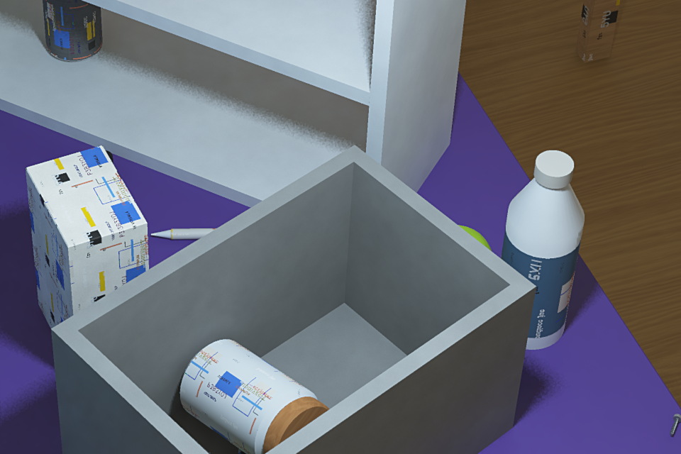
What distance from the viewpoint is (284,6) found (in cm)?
169.1

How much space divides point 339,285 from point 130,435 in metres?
0.307

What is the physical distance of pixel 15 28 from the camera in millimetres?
1917

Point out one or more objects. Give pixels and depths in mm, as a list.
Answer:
- bottle (546, 243): 1589 mm

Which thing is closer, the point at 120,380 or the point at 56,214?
the point at 120,380

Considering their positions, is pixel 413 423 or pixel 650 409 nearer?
pixel 413 423

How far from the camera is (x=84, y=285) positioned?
1556 mm

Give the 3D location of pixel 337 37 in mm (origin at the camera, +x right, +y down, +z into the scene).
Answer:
(-3, -158, 1667)

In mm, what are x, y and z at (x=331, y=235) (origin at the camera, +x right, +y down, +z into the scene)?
(-7, 7, 1627)

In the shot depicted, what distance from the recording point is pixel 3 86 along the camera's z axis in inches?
73.16

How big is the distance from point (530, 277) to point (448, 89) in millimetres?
236

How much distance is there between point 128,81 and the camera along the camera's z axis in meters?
1.871

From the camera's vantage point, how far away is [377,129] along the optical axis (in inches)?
64.70

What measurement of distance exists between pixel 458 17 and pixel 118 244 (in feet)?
1.252

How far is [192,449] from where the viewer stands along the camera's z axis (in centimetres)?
138.0

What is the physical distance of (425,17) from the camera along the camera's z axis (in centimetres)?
163.5

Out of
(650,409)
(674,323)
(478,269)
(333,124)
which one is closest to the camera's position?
(478,269)

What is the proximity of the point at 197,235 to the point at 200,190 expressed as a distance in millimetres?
63
